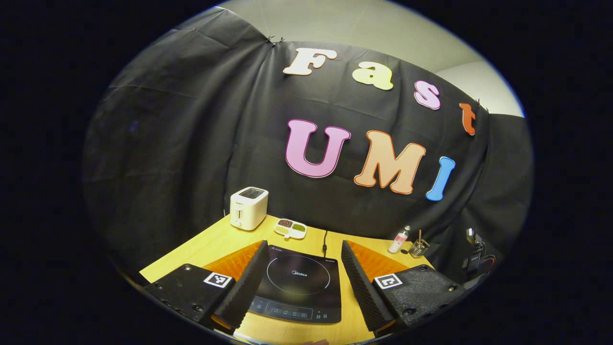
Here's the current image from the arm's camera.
Point to the induction cooktop. Answer can't see it if you can't see it. -> (x=299, y=290)
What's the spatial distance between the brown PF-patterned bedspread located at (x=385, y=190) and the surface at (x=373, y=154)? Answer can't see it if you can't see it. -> can't see it
distance the surface at (x=349, y=93) and the surface at (x=187, y=223) -> 116.3 centimeters.
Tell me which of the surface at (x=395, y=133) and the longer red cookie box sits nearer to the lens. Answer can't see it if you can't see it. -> can't see it
